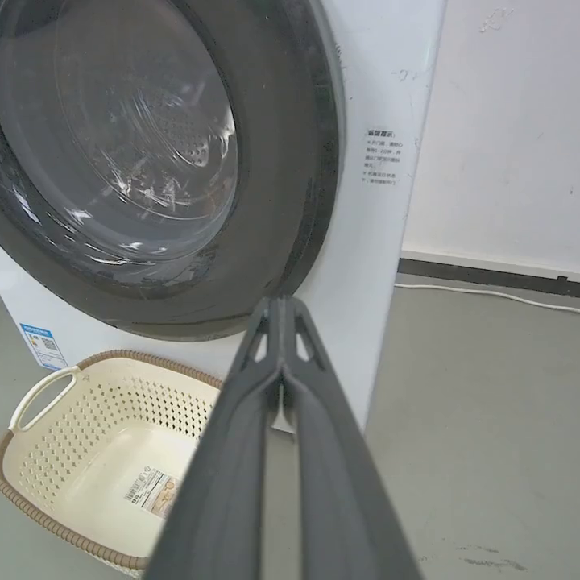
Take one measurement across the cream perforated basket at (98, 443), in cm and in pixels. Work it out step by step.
Actual size ≈ 25.3 cm
Edge pixels: (59, 536), (137, 352)
Size in the image = √((137 − 59)² + (536 − 352)²) = 200 px
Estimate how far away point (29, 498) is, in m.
0.474
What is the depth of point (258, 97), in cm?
30.8
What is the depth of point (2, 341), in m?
0.852
